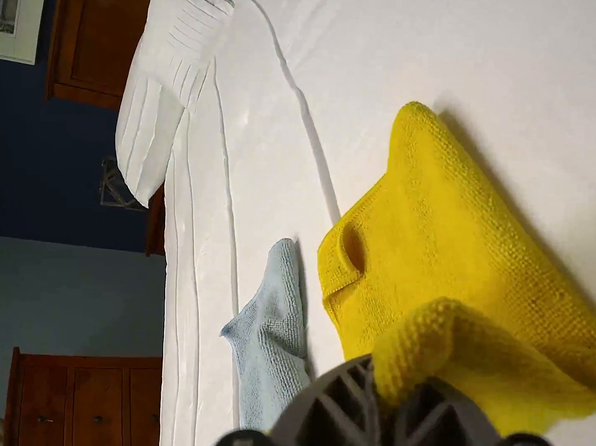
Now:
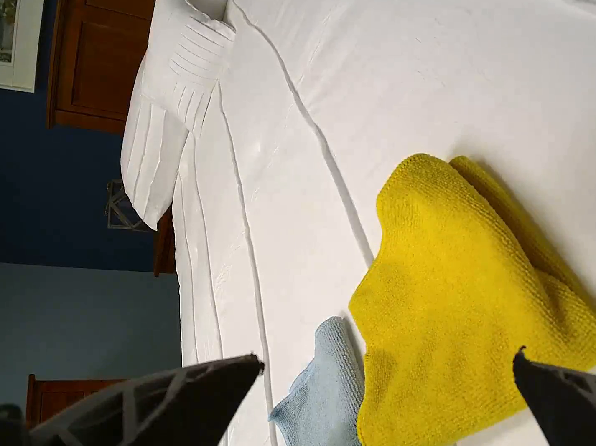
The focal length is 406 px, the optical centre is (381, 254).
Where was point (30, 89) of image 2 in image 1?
[31, 61]
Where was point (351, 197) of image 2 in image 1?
[324, 155]
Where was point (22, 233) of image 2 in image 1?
[16, 206]
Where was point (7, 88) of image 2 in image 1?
[8, 59]
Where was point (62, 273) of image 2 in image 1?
[54, 249]
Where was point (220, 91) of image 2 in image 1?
[216, 66]
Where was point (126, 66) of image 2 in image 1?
[127, 42]
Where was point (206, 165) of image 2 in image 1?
[197, 139]
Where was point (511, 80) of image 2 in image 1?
[486, 19]
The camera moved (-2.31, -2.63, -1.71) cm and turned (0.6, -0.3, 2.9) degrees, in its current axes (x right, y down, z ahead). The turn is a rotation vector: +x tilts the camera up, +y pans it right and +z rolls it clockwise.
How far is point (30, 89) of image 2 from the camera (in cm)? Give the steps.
Match in image 1: (31, 61)
Lens distortion: too large to triangulate
Depth ≈ 160.1 cm
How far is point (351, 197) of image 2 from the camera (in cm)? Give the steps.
Match in image 1: (324, 155)
Lens distortion: small
Corrected for the turn = (324, 155) rotated by (-0.6, 0.3, -2.9) degrees = (321, 163)
Shift in y = 163 - 197 = -34 px
Pixels from centre = 163 - 254 = -91 px
Depth = (focal length · move down - pixels from centre · move ahead) / shift = (406 · (-2.63) - (-91) · (-1.71)) / (-34) = (-1067.78 - 155.61) / (-34) = -1223.39 / (-34) = 36.0 cm
